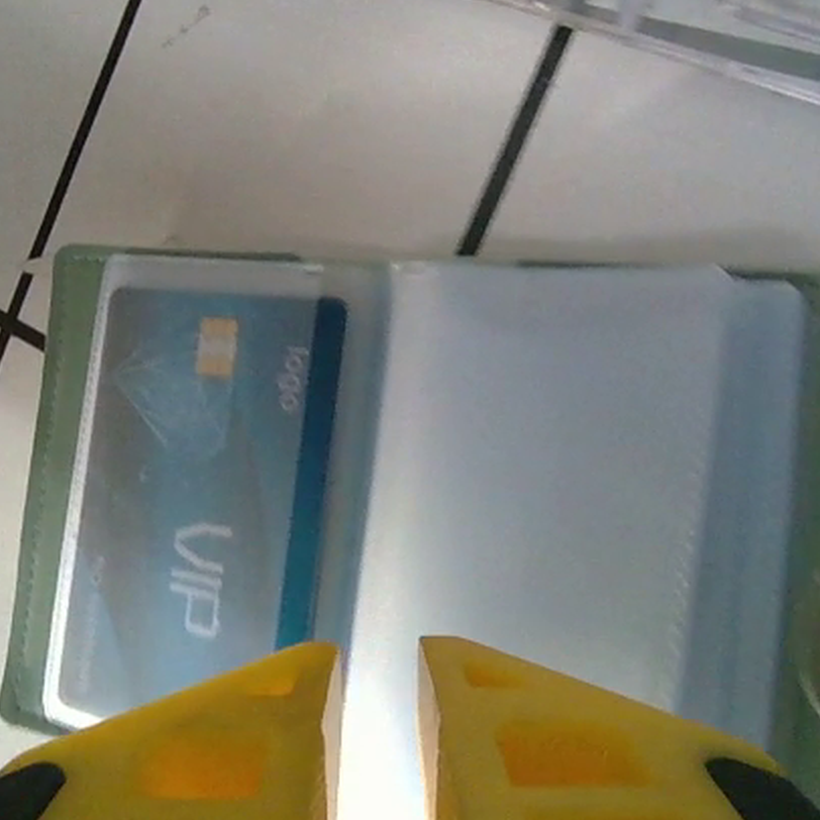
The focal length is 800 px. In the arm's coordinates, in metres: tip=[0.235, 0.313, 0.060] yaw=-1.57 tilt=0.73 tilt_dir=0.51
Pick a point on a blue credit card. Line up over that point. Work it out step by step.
Blue credit card: at (209, 431)
Going straight down, the gripper lands at: (471, 636)
Error right in the image ≈ -0.051 m
Error up in the image ≈ 0.036 m
Image right, in the arm's axes = (cos(yaw), sin(yaw)) = (cos(-1.57), sin(-1.57)) = (0.001, -1.000)
Image up, in the arm's axes = (-sin(yaw), cos(yaw)) = (1.000, 0.001)
Move = error right × image right + error up × image up = -0.051 × (0.001, -1.000) + 0.036 × (1.000, 0.001) = (0.036, 0.051) m
Goal = tip + move = (0.235, 0.313) + (0.036, 0.051) = (0.271, 0.364) m
Length of the move = √(0.036² + 0.051²) = 0.062 m
Already lined up (within 0.02 m)? 0.062 ≥ 0.02, so no
